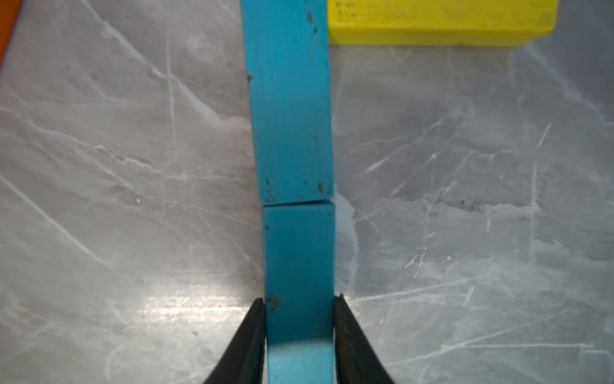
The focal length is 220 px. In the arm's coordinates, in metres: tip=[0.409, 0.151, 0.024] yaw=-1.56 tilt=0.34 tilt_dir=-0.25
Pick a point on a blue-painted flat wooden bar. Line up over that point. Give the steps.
Blue-painted flat wooden bar: pixel (299, 265)
Spot straight below the gripper: (301, 310)
Error right in the image ≈ -0.002 m
Error up in the image ≈ 0.023 m
Image right, in the arm's axes = (cos(yaw), sin(yaw)) = (cos(-1.56), sin(-1.56)) = (0.011, -1.000)
Image up, in the arm's axes = (-sin(yaw), cos(yaw)) = (1.000, 0.011)
Move = error right × image right + error up × image up = -0.002 × (0.011, -1.000) + 0.023 × (1.000, 0.011) = (0.023, 0.002) m
Target = tip + move = (0.409, 0.151) + (0.023, 0.002) = (0.432, 0.153) m
Distance to move = √(0.023² + 0.002²) = 0.023 m
Lined up before moving (within 0.02 m)? 0.023 ≥ 0.02, so no
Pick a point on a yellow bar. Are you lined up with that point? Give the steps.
Yellow bar: pixel (432, 23)
Spot straight below the gripper: (301, 310)
Error right in the image ≈ 0.046 m
Error up in the image ≈ 0.109 m
Image right, in the arm's axes = (cos(yaw), sin(yaw)) = (cos(-1.56), sin(-1.56)) = (0.011, -1.000)
Image up, in the arm's axes = (-sin(yaw), cos(yaw)) = (1.000, 0.011)
Move = error right × image right + error up × image up = 0.046 × (0.011, -1.000) + 0.109 × (1.000, 0.011) = (0.110, -0.045) m
Target = tip + move = (0.409, 0.151) + (0.110, -0.045) = (0.519, 0.106) m
Distance to move = √(0.110² + (-0.045)²) = 0.119 m
Lined up (within 0.02 m)? 0.119 ≥ 0.02, so no
